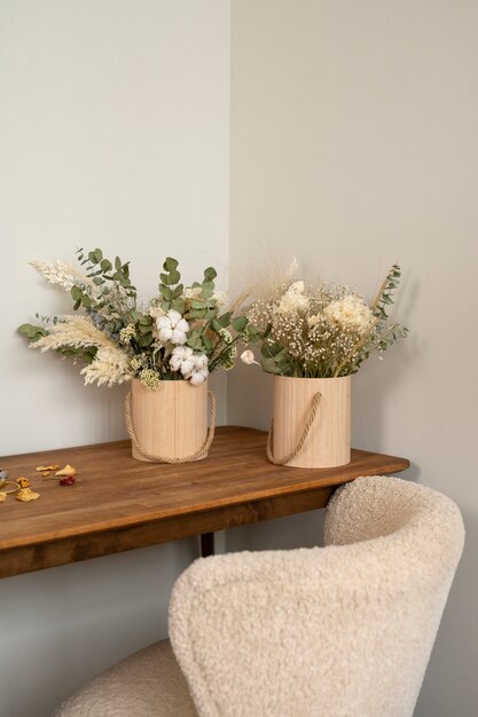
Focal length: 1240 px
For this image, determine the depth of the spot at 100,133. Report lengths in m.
About 2.73 m.
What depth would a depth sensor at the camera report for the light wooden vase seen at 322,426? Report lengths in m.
About 2.50 m.
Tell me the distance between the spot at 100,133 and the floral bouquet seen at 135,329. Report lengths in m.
About 0.49 m.
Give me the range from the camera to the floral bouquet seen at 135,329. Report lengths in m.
About 2.52 m.
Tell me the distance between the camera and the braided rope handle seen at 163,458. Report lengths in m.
About 2.53 m.
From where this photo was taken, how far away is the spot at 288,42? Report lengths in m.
About 2.83 m.
